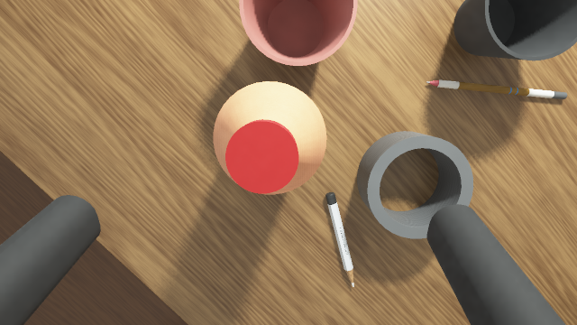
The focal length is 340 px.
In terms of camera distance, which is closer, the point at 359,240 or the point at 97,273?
the point at 359,240

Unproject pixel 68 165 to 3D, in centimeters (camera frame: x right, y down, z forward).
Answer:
(-23.2, 0.3, 35.7)

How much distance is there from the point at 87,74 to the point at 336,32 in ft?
0.818

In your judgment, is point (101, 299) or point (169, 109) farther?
point (101, 299)

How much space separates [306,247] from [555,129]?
28.9 cm

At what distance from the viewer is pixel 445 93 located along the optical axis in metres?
0.346

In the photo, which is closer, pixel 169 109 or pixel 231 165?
pixel 231 165

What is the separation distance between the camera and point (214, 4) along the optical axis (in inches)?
12.96

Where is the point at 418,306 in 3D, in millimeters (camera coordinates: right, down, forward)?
(149, 165, 389)

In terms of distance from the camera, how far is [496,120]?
351mm

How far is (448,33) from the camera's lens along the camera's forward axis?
1.099ft

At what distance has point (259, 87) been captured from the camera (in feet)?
0.627

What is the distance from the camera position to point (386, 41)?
0.336 m

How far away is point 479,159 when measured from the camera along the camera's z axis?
1.175ft

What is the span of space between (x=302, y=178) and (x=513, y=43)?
27.0 cm

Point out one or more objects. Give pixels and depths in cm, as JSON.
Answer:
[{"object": "cup", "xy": [297, 28], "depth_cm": 33.0}, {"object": "bottle", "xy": [269, 143], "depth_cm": 13.7}, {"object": "pen", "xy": [499, 89], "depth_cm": 33.8}, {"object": "pencil", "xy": [340, 235], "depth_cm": 36.3}]

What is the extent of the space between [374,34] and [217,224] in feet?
0.836

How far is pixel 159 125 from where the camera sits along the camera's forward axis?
13.78 inches
